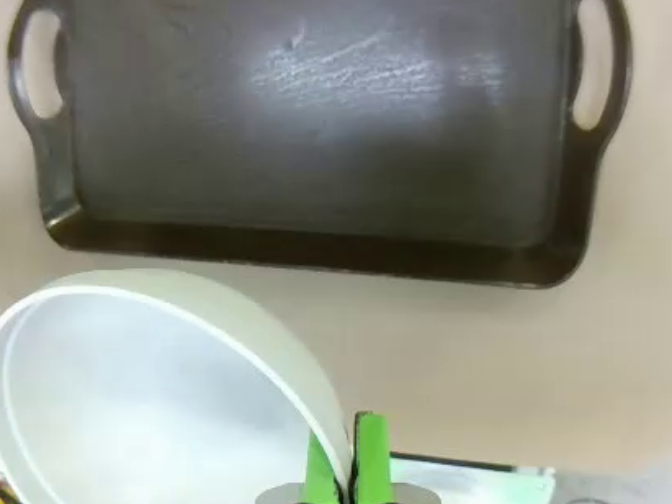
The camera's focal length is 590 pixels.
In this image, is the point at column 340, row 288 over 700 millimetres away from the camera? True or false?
False.
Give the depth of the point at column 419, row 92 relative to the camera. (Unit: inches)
14.3
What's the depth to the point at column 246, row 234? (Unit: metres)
0.414
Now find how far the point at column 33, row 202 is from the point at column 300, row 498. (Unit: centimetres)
43.1
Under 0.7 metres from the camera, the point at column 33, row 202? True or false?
True.
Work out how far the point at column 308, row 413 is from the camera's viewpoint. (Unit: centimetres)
11.9
